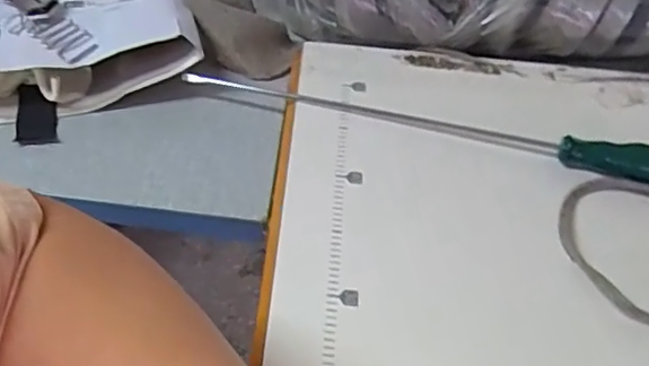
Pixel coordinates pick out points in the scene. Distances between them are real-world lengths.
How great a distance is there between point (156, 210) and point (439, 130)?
0.22m

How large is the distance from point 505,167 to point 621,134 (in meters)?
0.11

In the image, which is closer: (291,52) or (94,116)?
(94,116)

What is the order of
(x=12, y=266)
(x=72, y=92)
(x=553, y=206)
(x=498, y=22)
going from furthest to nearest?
(x=498, y=22) > (x=72, y=92) > (x=553, y=206) > (x=12, y=266)

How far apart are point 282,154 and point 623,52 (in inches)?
12.91

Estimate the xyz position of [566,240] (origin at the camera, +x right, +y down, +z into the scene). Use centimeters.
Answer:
(16.1, 3.9, 44.8)

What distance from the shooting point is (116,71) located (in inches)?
20.34

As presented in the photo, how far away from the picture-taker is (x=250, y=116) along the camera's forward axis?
20.76 inches

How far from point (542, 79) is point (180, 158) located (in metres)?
0.31

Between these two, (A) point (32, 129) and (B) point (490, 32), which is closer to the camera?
(A) point (32, 129)

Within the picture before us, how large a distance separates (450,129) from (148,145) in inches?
9.22

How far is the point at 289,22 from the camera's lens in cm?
60.5

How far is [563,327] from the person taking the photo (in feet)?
1.36

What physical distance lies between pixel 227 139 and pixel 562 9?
30.7 centimetres

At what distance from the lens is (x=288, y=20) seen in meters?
0.60

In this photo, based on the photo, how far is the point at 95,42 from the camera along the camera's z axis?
51.4 centimetres

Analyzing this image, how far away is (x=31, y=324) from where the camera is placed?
0.24 metres

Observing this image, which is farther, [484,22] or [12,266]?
[484,22]

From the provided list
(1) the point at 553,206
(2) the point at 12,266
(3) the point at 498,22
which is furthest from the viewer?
(3) the point at 498,22

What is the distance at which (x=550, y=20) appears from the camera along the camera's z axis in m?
0.58

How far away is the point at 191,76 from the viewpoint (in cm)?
52.5

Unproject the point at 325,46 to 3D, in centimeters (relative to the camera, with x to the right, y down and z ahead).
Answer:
(0.0, -11.7, 56.4)

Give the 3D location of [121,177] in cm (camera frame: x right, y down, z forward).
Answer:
(-15.4, -0.4, 47.9)
